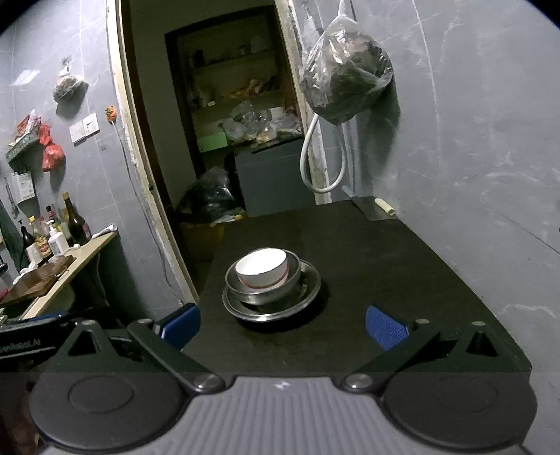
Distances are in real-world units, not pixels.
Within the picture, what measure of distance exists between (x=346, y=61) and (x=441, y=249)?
1.404 feet

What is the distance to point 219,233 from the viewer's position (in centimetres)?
201.1

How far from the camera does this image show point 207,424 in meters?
0.040

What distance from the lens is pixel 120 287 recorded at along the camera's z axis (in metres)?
1.175

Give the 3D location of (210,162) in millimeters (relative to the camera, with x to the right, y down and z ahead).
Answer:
(-654, -695, 2143)

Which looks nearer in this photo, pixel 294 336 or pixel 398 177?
pixel 294 336

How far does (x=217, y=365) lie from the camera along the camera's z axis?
1.089 ft

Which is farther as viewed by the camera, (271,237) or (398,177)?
(271,237)

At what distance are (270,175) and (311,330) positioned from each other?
1.142 m

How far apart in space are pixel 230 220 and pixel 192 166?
676mm

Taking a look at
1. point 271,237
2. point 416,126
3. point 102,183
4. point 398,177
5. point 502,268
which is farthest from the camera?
point 102,183

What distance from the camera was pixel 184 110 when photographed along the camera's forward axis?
1.901 metres

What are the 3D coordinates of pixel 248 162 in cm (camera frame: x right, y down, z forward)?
(-19.7, -42.8, 135.1)

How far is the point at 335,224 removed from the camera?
2.210 ft

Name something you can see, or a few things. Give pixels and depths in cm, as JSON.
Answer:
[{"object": "white bowl", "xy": [261, 267], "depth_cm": 40.4}, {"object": "black table", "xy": [402, 279], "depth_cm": 42.5}, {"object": "hanging plastic bag", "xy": [344, 82], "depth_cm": 47.9}, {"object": "steel plate", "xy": [307, 297], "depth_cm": 39.7}, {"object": "steel bowl", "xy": [291, 285], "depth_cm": 39.7}]

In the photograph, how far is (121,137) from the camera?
34.59 inches

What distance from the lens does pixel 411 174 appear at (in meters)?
0.515

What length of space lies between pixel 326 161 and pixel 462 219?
0.713 meters
